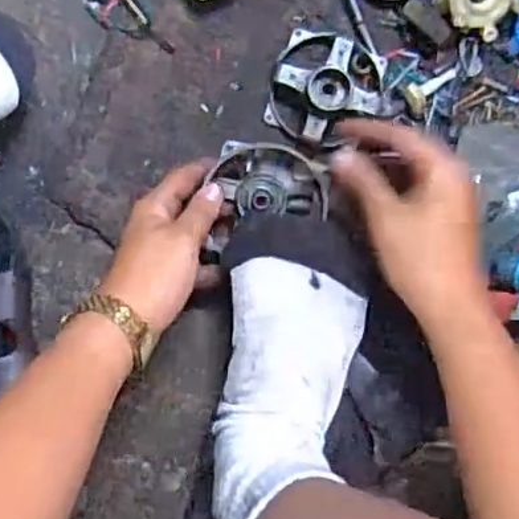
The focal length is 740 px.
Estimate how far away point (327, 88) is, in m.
0.505
